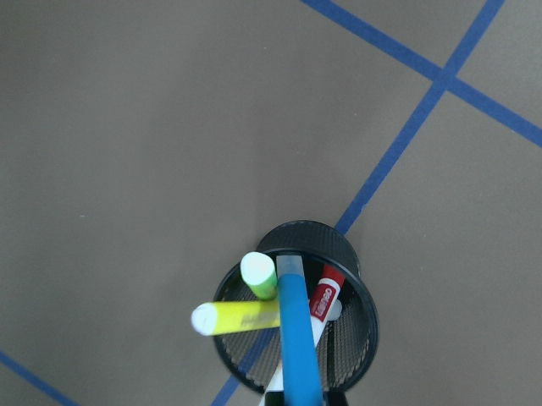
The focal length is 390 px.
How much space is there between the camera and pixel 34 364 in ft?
1.14

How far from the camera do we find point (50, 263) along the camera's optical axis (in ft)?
1.08

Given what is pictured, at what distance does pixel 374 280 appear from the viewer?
290 millimetres

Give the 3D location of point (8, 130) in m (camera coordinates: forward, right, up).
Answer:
(0.318, -0.215, 0.058)

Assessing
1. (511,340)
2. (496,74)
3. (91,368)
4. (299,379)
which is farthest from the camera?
(91,368)

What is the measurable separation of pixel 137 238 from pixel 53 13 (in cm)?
18.5

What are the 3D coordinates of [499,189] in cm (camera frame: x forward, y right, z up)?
(26.7, 15.6, 0.8)

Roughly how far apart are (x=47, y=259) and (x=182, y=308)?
12.4 cm

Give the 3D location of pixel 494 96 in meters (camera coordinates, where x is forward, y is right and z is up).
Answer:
(0.259, 0.148, 0.070)

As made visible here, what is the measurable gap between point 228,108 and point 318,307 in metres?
0.15

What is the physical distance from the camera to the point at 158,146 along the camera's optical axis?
30.1 cm

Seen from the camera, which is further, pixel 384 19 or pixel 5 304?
pixel 5 304

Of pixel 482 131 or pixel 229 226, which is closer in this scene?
pixel 482 131

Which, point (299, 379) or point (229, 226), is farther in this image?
point (229, 226)

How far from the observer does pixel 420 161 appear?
273 millimetres

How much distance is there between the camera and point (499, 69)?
0.842 feet

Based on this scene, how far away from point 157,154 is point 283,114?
0.333 feet

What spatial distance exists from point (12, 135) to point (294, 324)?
0.29 meters

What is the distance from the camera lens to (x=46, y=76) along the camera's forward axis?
0.31 metres

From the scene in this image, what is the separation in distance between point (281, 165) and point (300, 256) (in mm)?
87

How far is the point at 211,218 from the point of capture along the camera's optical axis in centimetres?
30.3

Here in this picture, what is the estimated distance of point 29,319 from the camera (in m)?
0.34

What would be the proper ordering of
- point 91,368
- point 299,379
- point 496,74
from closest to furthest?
1. point 299,379
2. point 496,74
3. point 91,368
